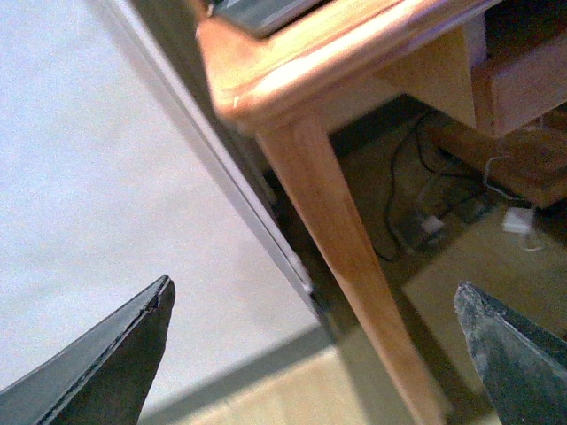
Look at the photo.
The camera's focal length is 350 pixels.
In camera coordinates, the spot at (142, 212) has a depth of 49 centimeters.
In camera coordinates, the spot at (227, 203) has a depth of 54 centimeters.
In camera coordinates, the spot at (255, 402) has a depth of 80 centimeters.
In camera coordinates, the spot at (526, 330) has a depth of 8 centimeters.
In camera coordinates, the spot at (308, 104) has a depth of 18 centimeters.
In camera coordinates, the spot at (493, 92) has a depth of 21 centimeters.
